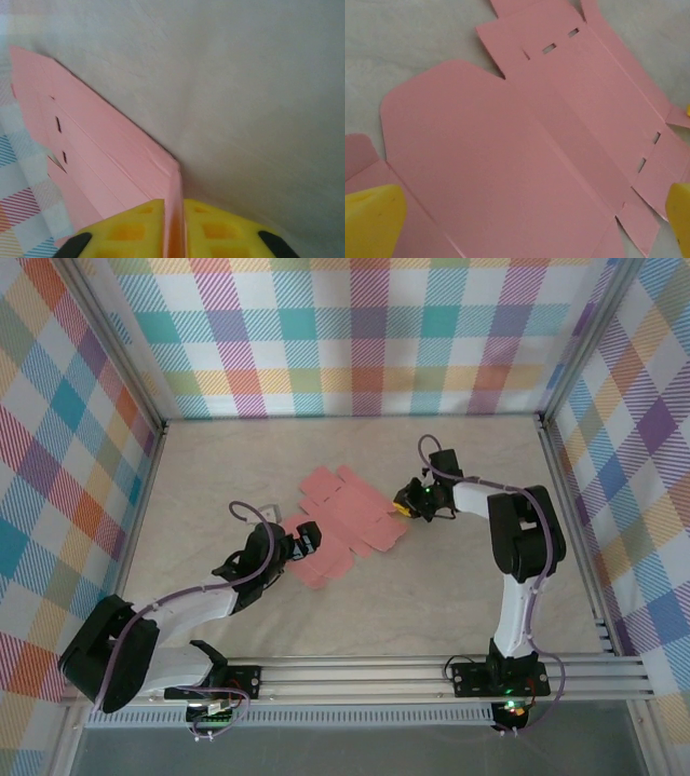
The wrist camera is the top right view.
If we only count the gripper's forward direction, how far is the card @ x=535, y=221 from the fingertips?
~58 millimetres.
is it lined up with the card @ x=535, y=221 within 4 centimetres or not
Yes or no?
No.
